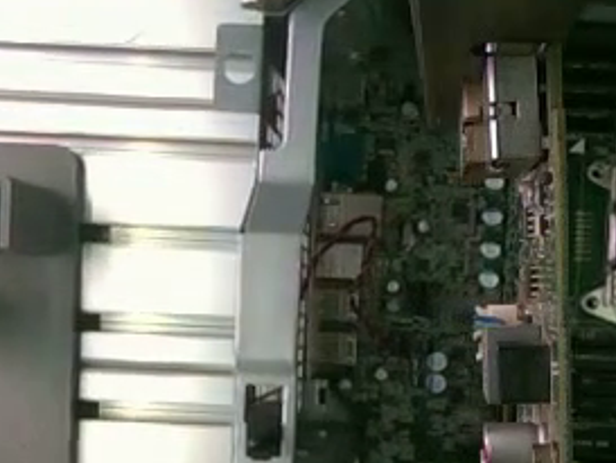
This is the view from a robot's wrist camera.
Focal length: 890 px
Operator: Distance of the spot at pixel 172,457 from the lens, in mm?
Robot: 404 millimetres
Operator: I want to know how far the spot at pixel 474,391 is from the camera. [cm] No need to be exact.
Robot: 37 centimetres
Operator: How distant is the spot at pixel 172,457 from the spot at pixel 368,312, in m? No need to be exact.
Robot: 0.11 metres
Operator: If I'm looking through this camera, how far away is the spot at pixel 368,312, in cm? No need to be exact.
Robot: 38 centimetres
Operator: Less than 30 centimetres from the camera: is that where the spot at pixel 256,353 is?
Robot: yes
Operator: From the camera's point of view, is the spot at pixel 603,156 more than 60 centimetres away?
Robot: no
